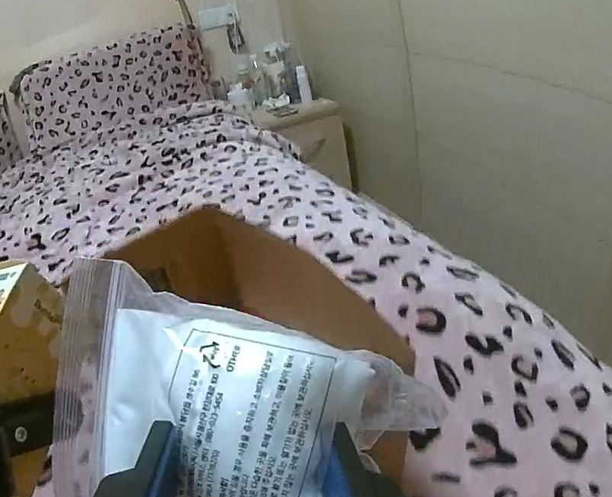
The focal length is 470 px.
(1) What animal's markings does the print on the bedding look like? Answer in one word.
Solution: Leopard
(2) Given point 525,186 and the plastic bag @ 248,429, return the one farther from the camera. Answer in a sentence.
Solution: Point 525,186 is further away.
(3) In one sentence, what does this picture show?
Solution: A gripper holds a clear plastic bag with a white item and a printed label inside, in front of an open cardboard box on a bed.
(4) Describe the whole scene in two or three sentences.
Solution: This is a bedroom with a bed covered in pink and black patterned bedding, and a light wood nightstand with bottles and other small items beside it. An open cardboard box is on the bed, with a clear plastic bag held in front of it. Plain beige surfaces fill the right side of the background.
